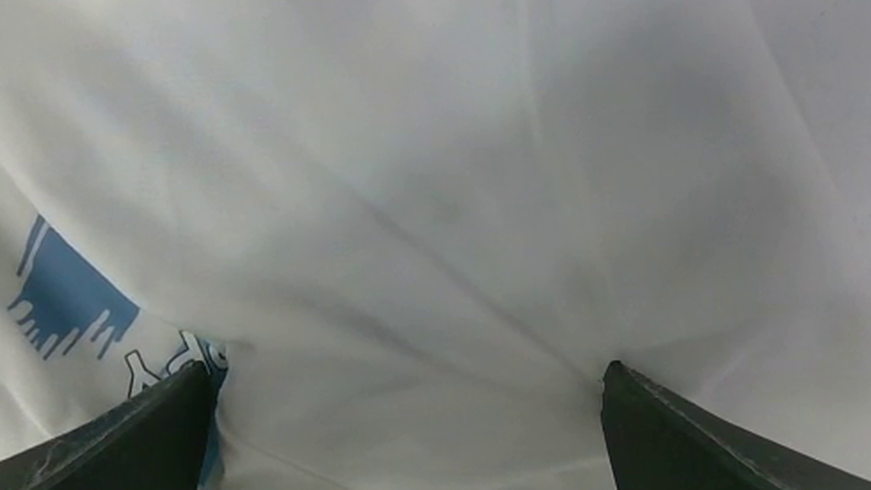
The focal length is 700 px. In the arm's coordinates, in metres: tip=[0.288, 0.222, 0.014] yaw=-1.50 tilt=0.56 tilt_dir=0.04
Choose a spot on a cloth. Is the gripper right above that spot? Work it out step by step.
Cloth: at (404, 146)
Spot straight below the gripper: (405, 388)
Gap right in the picture ≈ 0.001 m
Gap up in the picture ≈ 0.051 m
Picture right, in the arm's axes = (cos(yaw), sin(yaw)) = (cos(-1.50), sin(-1.50)) = (0.071, -0.997)
Picture up, in the arm's axes = (-sin(yaw), cos(yaw)) = (0.997, 0.071)
Move = gap right · picture right + gap up · picture up = 0.001 · (0.071, -0.997) + 0.051 · (0.997, 0.071) = (0.051, 0.003) m
Target = tip + move = (0.288, 0.222) + (0.051, 0.003) = (0.339, 0.225) m
Distance to move = √(0.051² + 0.003²) = 0.051 m
Lined up (within 0.02 m)? 0.051 ≥ 0.02, so no
